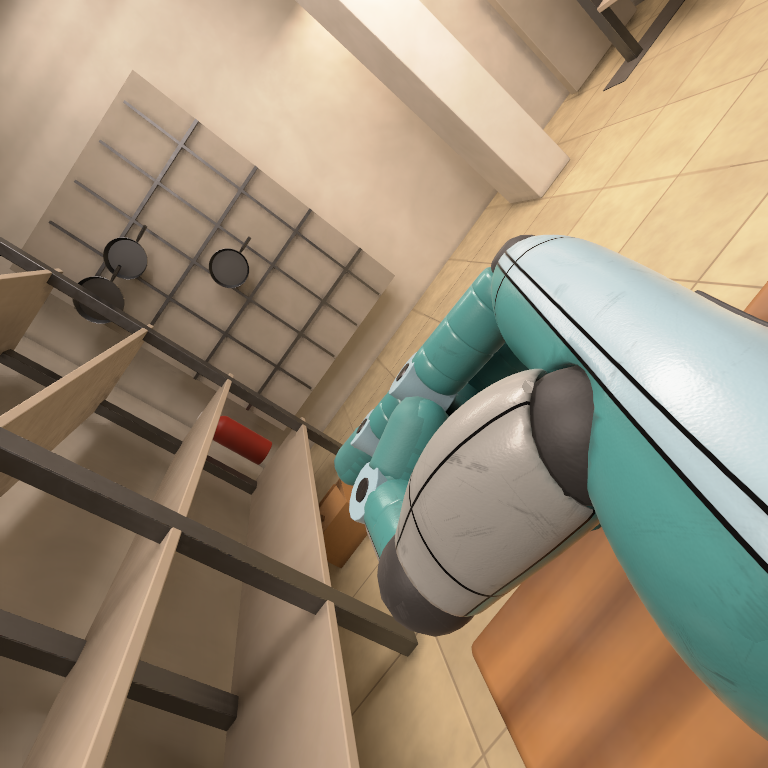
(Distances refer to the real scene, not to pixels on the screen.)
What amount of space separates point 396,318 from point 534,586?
3.352m

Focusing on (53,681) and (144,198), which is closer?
(53,681)

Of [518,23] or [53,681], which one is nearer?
[53,681]

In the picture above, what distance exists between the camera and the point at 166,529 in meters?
1.272

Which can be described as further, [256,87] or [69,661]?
[256,87]

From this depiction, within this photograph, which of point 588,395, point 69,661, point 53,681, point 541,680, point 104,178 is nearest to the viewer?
point 588,395

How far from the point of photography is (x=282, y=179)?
3.185 meters

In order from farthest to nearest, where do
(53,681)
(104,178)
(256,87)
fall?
1. (256,87)
2. (104,178)
3. (53,681)

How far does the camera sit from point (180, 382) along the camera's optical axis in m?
3.404

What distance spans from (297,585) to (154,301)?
230.8 centimetres

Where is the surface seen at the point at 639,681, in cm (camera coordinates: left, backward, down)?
(-12.2, -22.9, 14.2)

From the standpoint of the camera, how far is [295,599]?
141.3 cm

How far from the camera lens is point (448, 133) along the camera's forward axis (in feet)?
9.211

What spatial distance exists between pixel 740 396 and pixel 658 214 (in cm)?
208.1

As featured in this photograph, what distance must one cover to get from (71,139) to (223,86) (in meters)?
0.961

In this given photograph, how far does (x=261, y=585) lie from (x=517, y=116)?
8.548 feet

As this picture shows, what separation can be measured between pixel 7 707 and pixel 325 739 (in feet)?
3.034

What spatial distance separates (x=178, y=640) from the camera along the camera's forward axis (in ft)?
6.076

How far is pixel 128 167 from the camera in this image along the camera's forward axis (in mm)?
2816

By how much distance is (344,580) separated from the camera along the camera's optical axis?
7.145 feet

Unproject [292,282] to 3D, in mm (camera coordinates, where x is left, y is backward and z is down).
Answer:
(605, -3184, -671)

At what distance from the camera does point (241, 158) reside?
2924 mm

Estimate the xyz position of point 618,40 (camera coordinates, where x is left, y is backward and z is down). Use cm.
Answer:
(-133.6, -274.3, -195.6)
